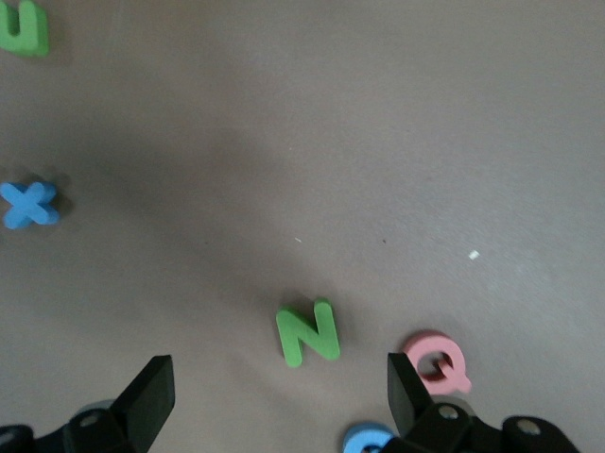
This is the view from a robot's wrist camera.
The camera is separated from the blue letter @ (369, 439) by 7.7 inches.
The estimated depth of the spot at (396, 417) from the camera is 5.2 inches.
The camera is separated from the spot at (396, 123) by 7.5 inches.
